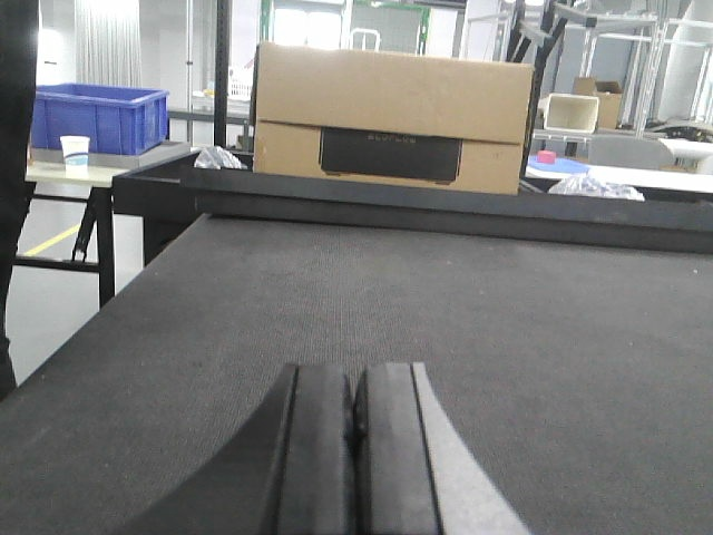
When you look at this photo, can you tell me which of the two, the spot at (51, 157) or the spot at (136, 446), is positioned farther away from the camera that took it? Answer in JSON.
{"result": "spot at (51, 157)"}
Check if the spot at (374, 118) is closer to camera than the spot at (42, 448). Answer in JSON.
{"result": false}
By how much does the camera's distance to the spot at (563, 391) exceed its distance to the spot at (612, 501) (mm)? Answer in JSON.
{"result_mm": 120}
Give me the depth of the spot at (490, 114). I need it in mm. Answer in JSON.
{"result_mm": 902}
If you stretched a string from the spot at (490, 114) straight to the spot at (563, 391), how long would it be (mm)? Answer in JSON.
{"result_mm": 555}
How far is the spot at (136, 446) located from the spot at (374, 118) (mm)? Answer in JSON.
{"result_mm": 659}
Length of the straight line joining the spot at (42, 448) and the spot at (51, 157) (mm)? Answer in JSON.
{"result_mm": 1135}
